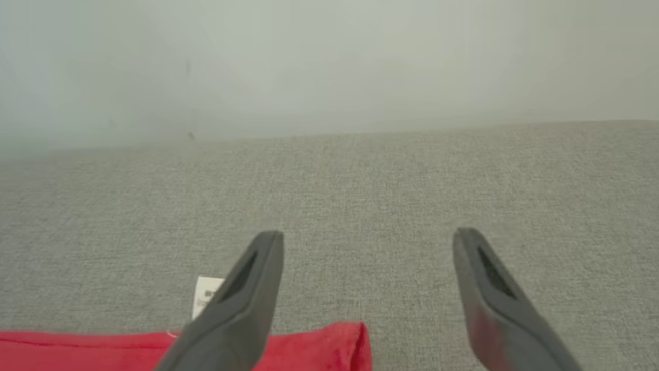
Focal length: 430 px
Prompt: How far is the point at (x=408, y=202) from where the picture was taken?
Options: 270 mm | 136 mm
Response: 270 mm

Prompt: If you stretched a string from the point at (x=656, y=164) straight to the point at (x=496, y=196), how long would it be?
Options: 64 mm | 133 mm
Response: 133 mm

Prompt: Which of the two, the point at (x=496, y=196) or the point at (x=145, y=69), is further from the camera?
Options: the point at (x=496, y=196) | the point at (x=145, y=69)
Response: the point at (x=145, y=69)

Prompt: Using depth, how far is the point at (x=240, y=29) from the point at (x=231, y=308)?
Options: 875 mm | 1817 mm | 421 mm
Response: 421 mm

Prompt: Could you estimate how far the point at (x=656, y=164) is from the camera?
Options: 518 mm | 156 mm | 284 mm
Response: 284 mm

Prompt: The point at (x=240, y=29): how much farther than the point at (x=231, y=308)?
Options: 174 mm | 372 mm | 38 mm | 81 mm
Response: 372 mm

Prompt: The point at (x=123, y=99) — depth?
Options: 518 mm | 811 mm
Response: 518 mm

